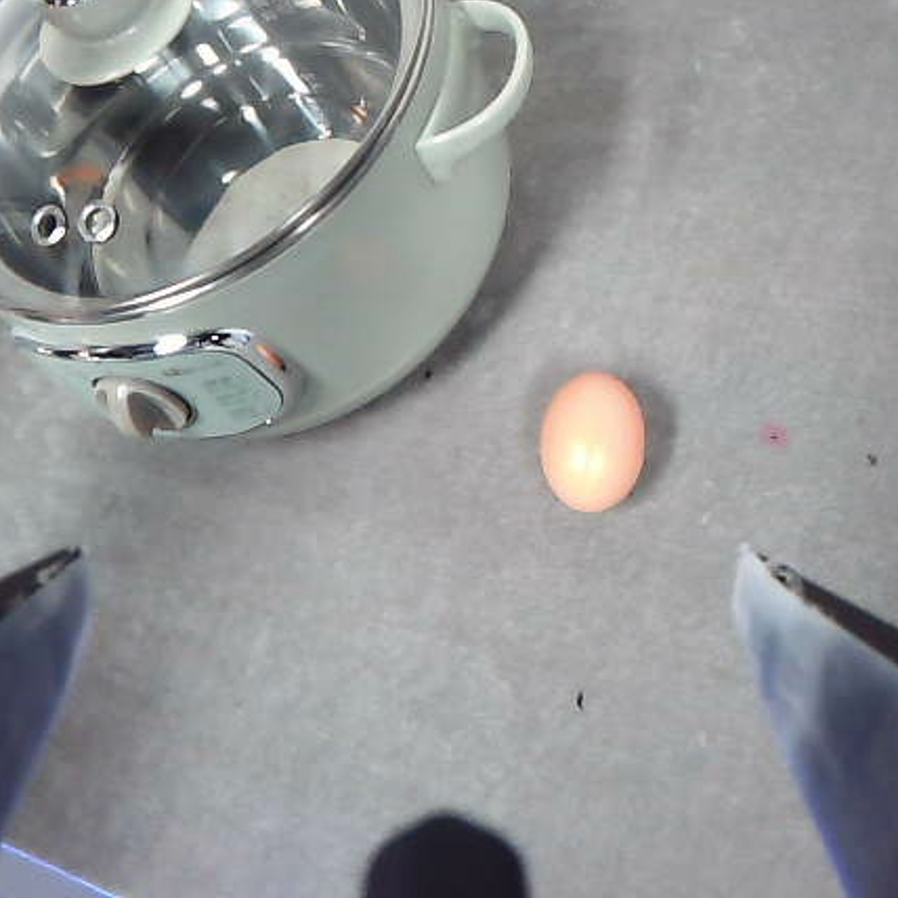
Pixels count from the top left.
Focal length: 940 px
Question: How far is it, along the gripper's heading, from the fingertips to the pot near (250, 206)?
A: 1593 millimetres
B: 3245 millimetres
C: 384 millimetres
D: 782 millimetres
Answer: C: 384 millimetres

Question: Distance of the egg near (592, 441) from the lens?
A: 1940 millimetres
B: 649 millimetres
C: 1122 millimetres
D: 375 millimetres
Answer: D: 375 millimetres

Question: How far do the fingertips need to slide left or right to match up with the pot near (250, 206)?
A: 96 millimetres to the right
B: 96 millimetres to the left
Answer: B: 96 millimetres to the left

Question: How much left-right adjustment before the fingers are lined up with the egg near (592, 441)?
A: 64 millimetres to the right
B: 64 millimetres to the left
Answer: A: 64 millimetres to the right

